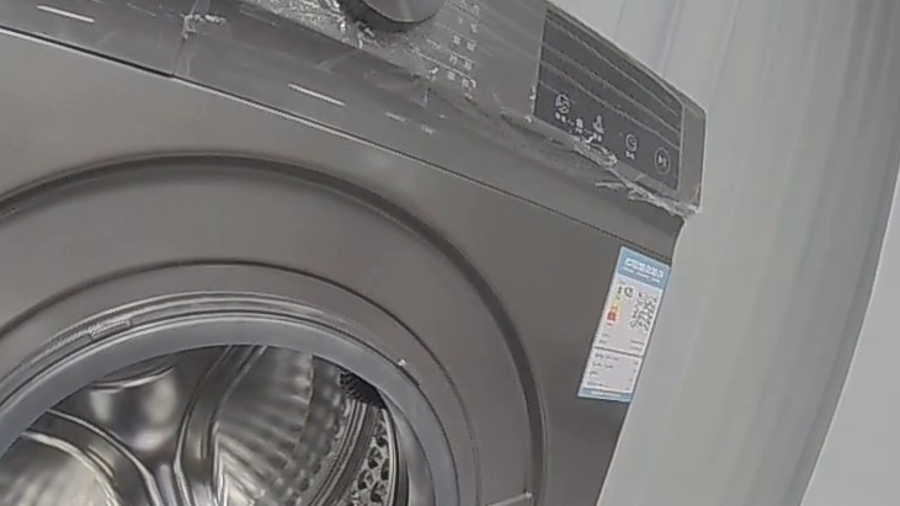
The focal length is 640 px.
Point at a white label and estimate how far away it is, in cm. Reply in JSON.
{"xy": [637, 287], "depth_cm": 46.9}
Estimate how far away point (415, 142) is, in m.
0.33
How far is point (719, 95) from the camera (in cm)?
137.7
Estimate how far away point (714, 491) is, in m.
1.84
